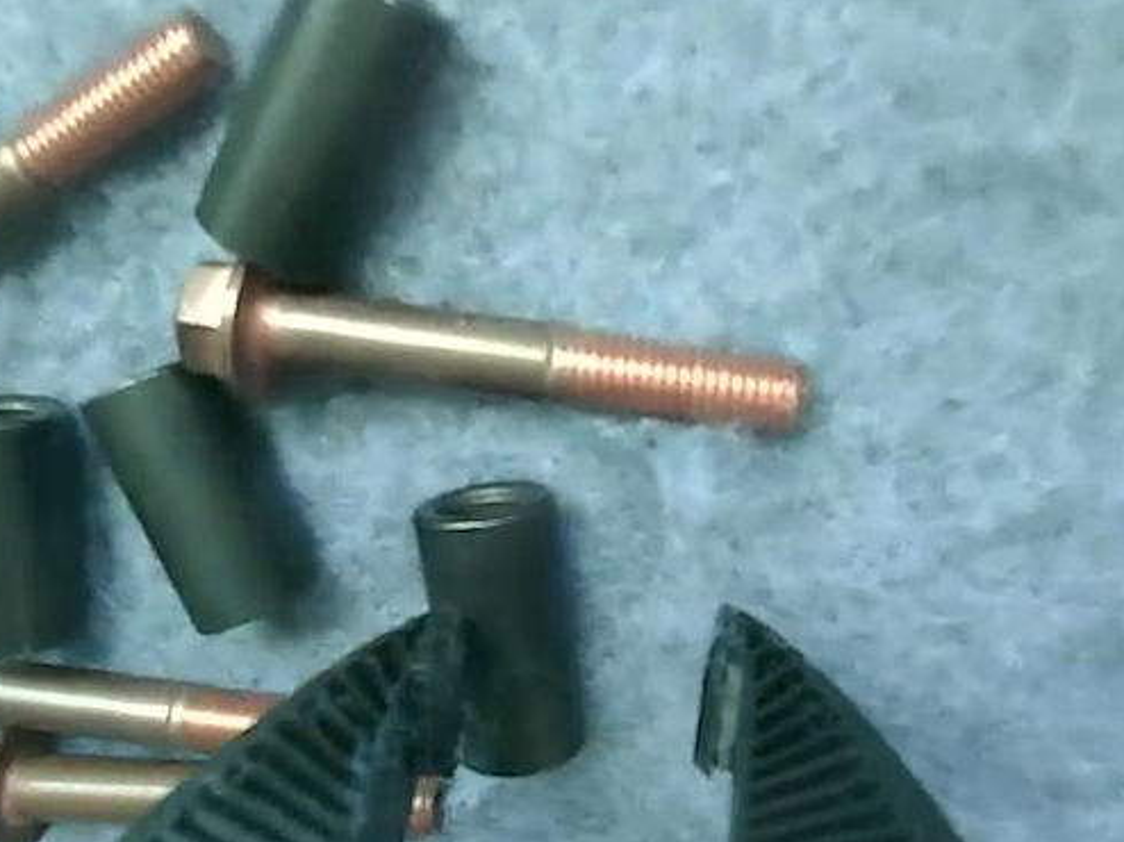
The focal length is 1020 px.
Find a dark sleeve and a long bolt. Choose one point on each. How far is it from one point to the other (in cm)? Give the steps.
Dark sleeve: pixel (501, 629), depth ≈ 12.5 cm
Long bolt: pixel (492, 351), depth ≈ 12.1 cm
Gap across the image ≈ 3.4 cm
Depth gap = 12.5 − 12.1 = 0.4 cm
Total distance = √(gap across the image² + depth gap²) = √(3.4² + 0.4²) = 3.4 cm
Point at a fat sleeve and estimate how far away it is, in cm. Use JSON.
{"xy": [321, 112], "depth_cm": 11.3}
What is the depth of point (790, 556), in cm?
12.7
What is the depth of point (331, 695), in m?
0.109
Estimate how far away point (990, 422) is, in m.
0.117
